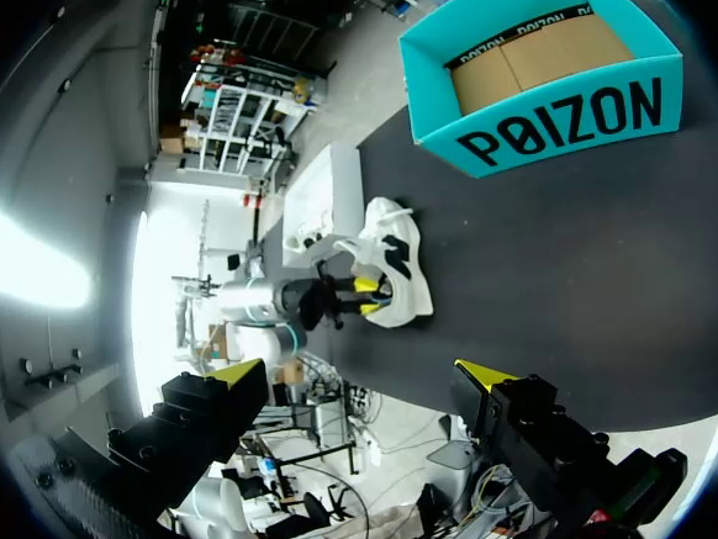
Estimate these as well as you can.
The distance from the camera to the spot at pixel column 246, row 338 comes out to 56 cm.
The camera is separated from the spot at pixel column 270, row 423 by 198 cm.
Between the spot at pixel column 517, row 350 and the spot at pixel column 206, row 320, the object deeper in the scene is the spot at pixel column 206, row 320.
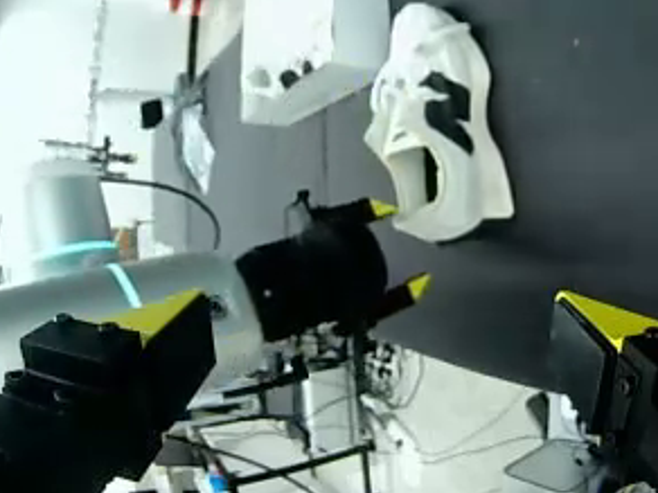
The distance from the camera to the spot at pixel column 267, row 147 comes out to 108 cm.
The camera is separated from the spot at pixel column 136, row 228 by 434 cm.
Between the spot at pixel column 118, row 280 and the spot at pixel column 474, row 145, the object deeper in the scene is the spot at pixel column 474, row 145.
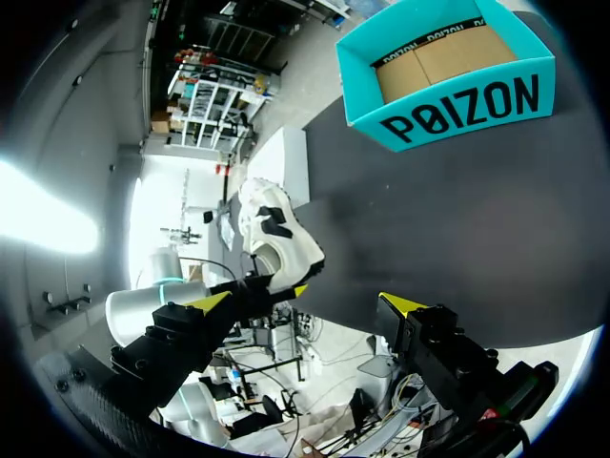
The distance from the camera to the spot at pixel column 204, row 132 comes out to 428 cm.
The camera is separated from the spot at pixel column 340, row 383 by 146 cm.
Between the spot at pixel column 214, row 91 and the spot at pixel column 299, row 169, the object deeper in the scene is the spot at pixel column 214, row 91.
